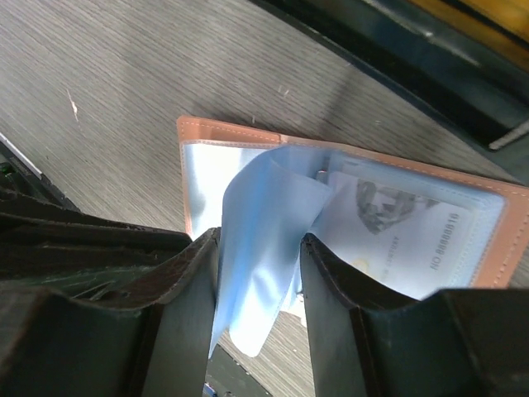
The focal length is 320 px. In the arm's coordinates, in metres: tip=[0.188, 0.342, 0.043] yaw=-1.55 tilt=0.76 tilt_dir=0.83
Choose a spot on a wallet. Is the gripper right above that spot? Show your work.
Wallet: at (425, 227)
Spot straight below the gripper: (259, 237)
Offset right in the image ≈ 0.064 m
Offset up in the image ≈ 0.014 m
Image right, in the arm's axes = (cos(yaw), sin(yaw)) = (cos(-1.55), sin(-1.55)) = (0.021, -1.000)
Image up, in the arm's axes = (-sin(yaw), cos(yaw)) = (1.000, 0.021)
Move = offset right × image right + offset up × image up = 0.064 × (0.021, -1.000) + 0.014 × (1.000, 0.021) = (0.015, -0.064) m
New position = tip + move = (0.188, 0.342) + (0.015, -0.064) = (0.203, 0.278) m
Length of the move = √(0.015² + (-0.064)²) = 0.066 m
Lined up (within 0.02 m)? 0.066 ≥ 0.02, so no
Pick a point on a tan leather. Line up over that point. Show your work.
Tan leather: at (509, 240)
Spot straight below the gripper: (259, 237)
Offset right in the image ≈ 0.092 m
Offset up in the image ≈ 0.015 m
Image right, in the arm's axes = (cos(yaw), sin(yaw)) = (cos(-1.55), sin(-1.55)) = (0.021, -1.000)
Image up, in the arm's axes = (-sin(yaw), cos(yaw)) = (1.000, 0.021)
Move = offset right × image right + offset up × image up = 0.092 × (0.021, -1.000) + 0.015 × (1.000, 0.021) = (0.017, -0.092) m
New position = tip + move = (0.188, 0.342) + (0.017, -0.092) = (0.205, 0.250) m
Length of the move = √(0.017² + (-0.092)²) = 0.094 m
Lined up already (within 0.02 m)? 0.094 ≥ 0.02, so no
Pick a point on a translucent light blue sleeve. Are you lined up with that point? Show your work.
Translucent light blue sleeve: at (274, 198)
Spot straight below the gripper: (259, 237)
Offset right in the image ≈ 0.007 m
Offset up in the image ≈ 0.020 m
Image right, in the arm's axes = (cos(yaw), sin(yaw)) = (cos(-1.55), sin(-1.55)) = (0.021, -1.000)
Image up, in the arm's axes = (-sin(yaw), cos(yaw)) = (1.000, 0.021)
Move = offset right × image right + offset up × image up = 0.007 × (0.021, -1.000) + 0.020 × (1.000, 0.021) = (0.020, -0.007) m
New position = tip + move = (0.188, 0.342) + (0.020, -0.007) = (0.208, 0.335) m
Length of the move = √(0.020² + (-0.007)²) = 0.021 m
Lined up (within 0.02 m)? 0.021 ≥ 0.02, so no
